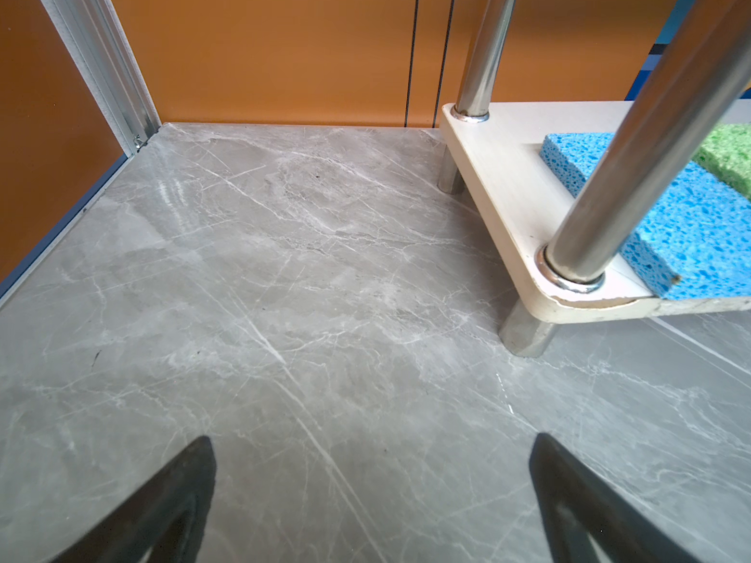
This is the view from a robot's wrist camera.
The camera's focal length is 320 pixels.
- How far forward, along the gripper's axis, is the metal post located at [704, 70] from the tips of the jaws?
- 3.6 centimetres.
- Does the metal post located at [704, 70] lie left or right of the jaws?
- Right.
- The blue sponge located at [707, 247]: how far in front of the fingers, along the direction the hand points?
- 7.0 centimetres.
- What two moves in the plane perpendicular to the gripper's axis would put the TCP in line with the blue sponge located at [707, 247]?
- Right 15.1 centimetres; up 3.1 centimetres.
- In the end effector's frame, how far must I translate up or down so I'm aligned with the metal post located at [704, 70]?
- Up 9.3 centimetres.
